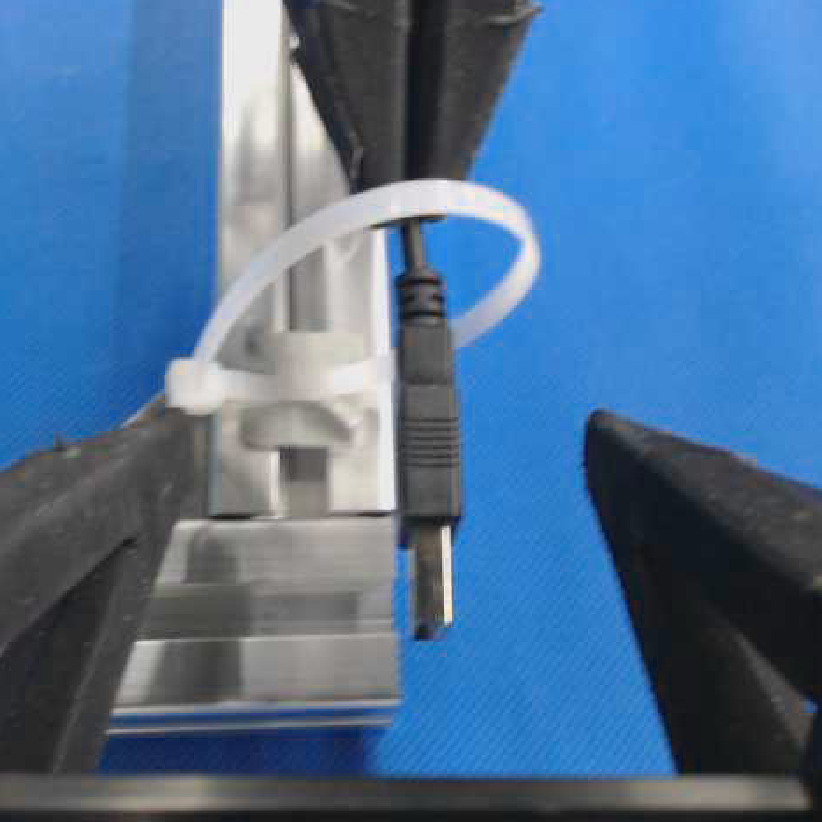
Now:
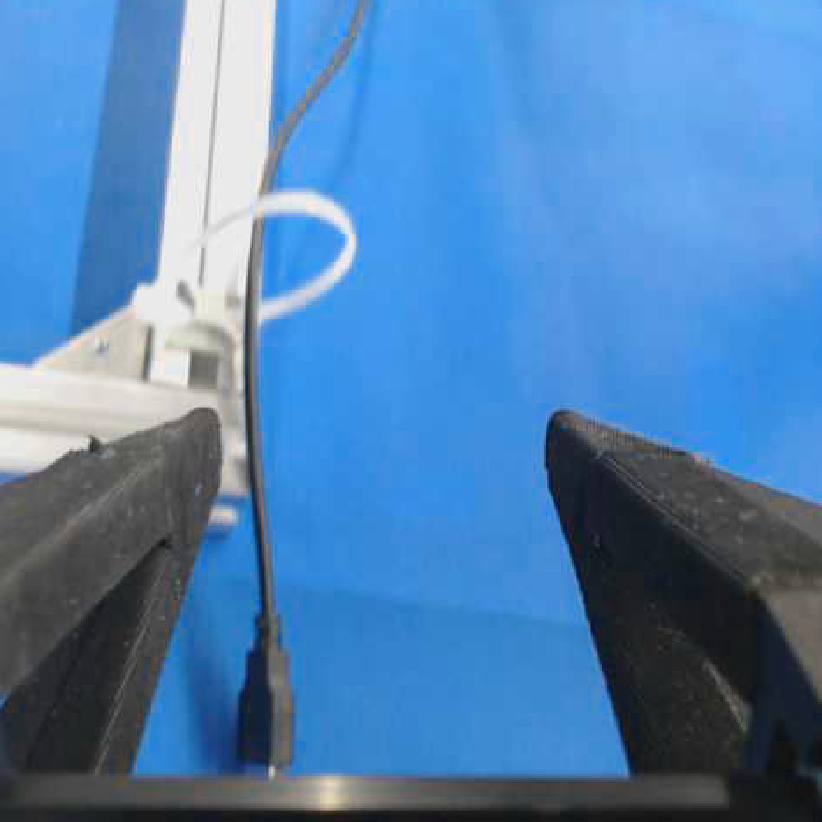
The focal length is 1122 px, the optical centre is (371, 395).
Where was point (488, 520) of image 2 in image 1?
hidden
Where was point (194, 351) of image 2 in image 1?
[284, 445]
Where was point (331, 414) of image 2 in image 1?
[538, 487]
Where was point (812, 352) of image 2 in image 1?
out of view
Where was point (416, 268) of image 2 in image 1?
[646, 208]
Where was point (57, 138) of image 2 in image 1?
[65, 91]
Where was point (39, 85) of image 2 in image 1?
[34, 12]
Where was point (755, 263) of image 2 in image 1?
out of view
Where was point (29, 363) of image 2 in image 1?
hidden
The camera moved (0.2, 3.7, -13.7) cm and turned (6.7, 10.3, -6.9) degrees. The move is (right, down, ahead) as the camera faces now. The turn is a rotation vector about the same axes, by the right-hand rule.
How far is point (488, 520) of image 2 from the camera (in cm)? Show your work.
Same point in image 1: hidden, so can't triangulate
Depth by eye ≈ 34.1 cm
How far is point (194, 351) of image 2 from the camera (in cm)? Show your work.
Same point in image 1: (284, 445)
Lens distortion: small
Without the rotation = (284, 445) rotated by (-6.7, -10.3, 6.9) degrees = (60, 558)
Parallax in y = 558 - 351 = 207 px
Pixels from centre = 558 - 395 = 163 px
Depth = (focal length × move down - pixels from centre × move ahead) / parallax = (1122 × 3.7 - 163 × (-13.7)) / 207 = (4151.4 - (-2233.1)) / 207 = 6384.5 / 207 = 30.8 cm
